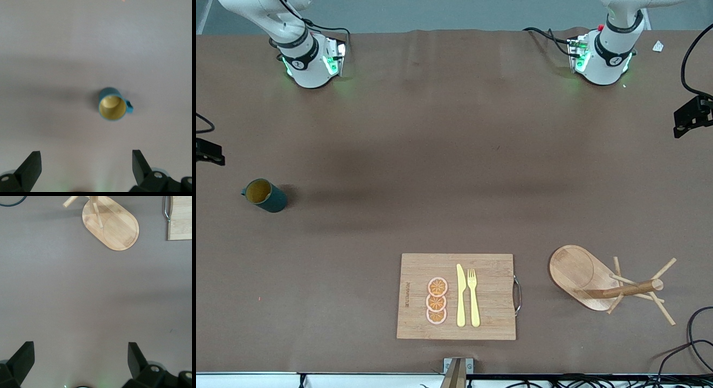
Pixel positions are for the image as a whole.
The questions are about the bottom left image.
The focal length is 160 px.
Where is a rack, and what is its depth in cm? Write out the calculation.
Pixel: (107, 219)
Edge pixels: (90, 231), (116, 202)
Span in pixels = √((116 - 90)² + (231 - 202)²) = 39 px
Actual span ≈ 13.1 cm
Distance = focal length · actual span / span in pixels = 160 · 13.1 / 39 = 53.7 cm
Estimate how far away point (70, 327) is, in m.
0.65
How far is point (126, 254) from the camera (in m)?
0.59
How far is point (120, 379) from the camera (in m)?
0.70
